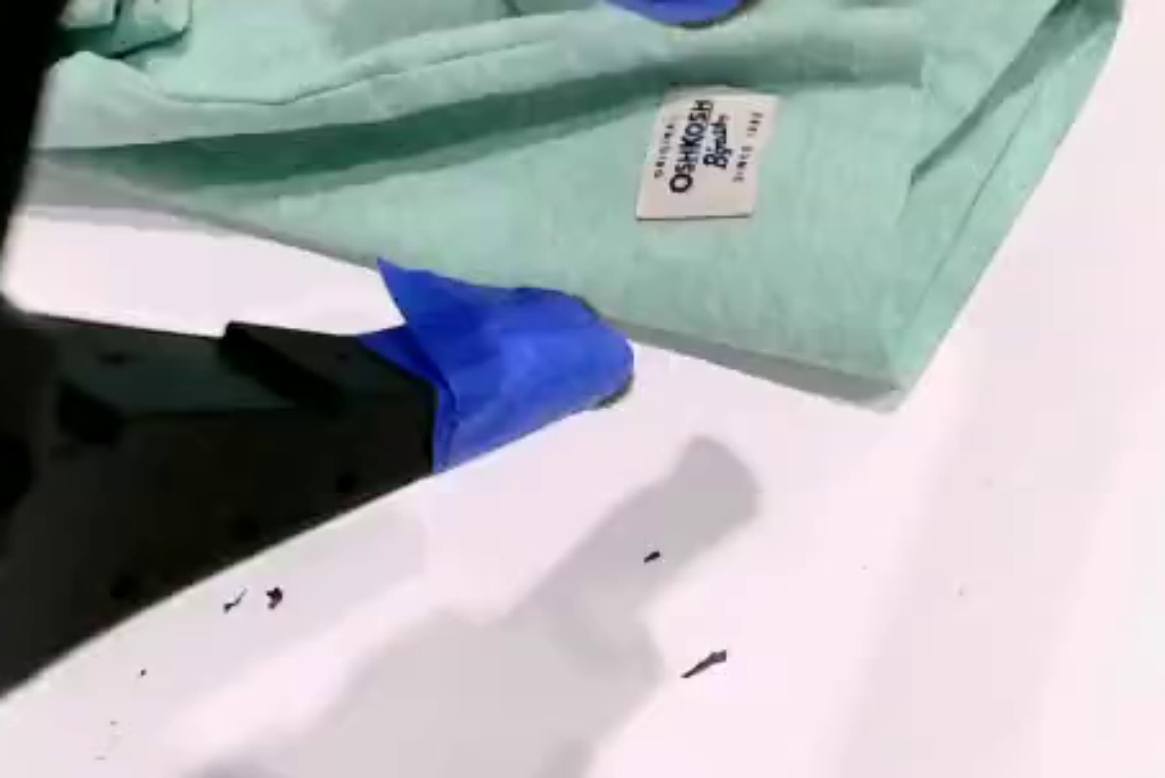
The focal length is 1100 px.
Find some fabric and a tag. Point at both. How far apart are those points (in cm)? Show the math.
Fabric: pixel (922, 78), depth ≈ 16.5 cm
Tag: pixel (706, 163), depth ≈ 16.7 cm
Difference in the image plane ≈ 3.5 cm
Depth difference = 16.7 − 16.5 = 0.2 cm
Distance = √(difference in the image plane² + depth difference²) = √(3.5² + 0.2²) = 3.5 cm
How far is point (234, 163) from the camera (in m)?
0.183
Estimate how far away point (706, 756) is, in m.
0.153
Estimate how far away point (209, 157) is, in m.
0.184
